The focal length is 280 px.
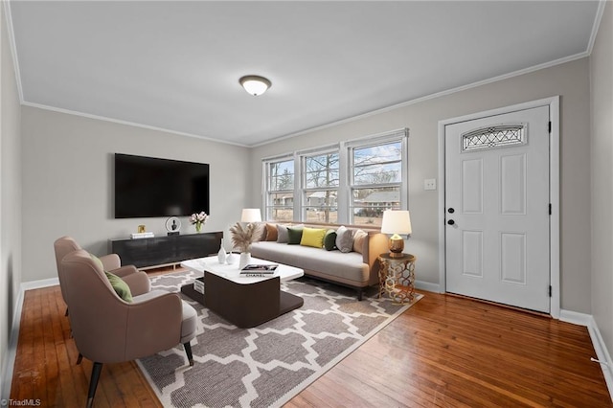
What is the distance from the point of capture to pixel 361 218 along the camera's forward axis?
440 centimetres

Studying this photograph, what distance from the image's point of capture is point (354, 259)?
349 cm

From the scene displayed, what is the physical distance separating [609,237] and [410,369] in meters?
1.62

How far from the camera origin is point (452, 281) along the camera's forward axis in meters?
3.38

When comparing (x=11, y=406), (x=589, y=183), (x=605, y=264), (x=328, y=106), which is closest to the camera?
(x=11, y=406)

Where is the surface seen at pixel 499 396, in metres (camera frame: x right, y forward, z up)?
(1.16, 1.65, -1.15)

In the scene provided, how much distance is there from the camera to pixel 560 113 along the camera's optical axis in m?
2.66

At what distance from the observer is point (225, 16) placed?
2023 millimetres

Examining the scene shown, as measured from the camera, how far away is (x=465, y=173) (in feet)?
10.7

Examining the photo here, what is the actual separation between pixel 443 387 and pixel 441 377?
0.10 m

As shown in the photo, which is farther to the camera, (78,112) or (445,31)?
(78,112)

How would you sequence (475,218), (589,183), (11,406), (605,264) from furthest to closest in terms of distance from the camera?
(475,218) > (589,183) > (605,264) > (11,406)

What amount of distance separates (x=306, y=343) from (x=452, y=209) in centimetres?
236

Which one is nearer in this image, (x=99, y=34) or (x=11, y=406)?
(x=11, y=406)

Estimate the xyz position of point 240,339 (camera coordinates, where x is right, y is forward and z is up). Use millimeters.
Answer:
(-551, 2309, -1137)

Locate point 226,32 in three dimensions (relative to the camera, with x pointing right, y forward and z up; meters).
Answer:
(-0.64, 2.20, 1.37)

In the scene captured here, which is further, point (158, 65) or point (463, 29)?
point (158, 65)

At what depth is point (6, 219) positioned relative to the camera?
208 centimetres

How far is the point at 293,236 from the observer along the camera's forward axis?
4.62 m

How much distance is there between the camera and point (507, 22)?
2115mm

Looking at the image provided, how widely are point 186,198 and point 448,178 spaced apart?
4.43 metres

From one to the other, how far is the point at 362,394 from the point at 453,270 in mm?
2265

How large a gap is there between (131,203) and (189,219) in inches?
40.4
